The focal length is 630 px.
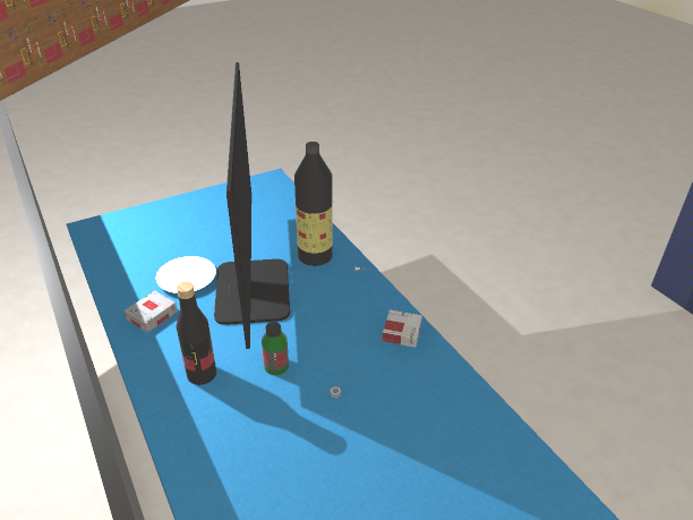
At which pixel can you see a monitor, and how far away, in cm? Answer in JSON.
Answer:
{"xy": [264, 271], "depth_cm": 152.4}

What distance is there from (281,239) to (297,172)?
26.3cm

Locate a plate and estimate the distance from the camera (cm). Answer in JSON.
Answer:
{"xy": [186, 271], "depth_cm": 153.0}

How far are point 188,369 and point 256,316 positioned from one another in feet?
0.716

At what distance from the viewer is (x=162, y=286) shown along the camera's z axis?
4.812 ft

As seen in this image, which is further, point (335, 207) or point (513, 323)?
point (335, 207)

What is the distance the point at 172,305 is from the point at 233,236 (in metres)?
0.437

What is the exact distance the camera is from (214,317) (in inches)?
54.86

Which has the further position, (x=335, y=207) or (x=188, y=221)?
(x=335, y=207)

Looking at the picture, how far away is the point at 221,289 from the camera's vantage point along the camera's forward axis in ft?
4.817

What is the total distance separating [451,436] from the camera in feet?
3.797

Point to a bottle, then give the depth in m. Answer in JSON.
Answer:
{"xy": [195, 338], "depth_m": 1.172}

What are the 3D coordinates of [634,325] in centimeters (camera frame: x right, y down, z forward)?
(104.4, 23.8, 227.8)

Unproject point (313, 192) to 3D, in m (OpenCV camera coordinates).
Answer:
(-0.076, -0.155, 1.428)

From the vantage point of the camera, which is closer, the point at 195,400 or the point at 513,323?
the point at 195,400

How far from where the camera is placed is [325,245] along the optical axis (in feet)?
5.024

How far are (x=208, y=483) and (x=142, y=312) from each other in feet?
1.498

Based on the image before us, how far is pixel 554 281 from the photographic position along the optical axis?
8.118ft

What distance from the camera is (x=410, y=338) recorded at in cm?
132.5

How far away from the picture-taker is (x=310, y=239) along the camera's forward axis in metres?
1.510
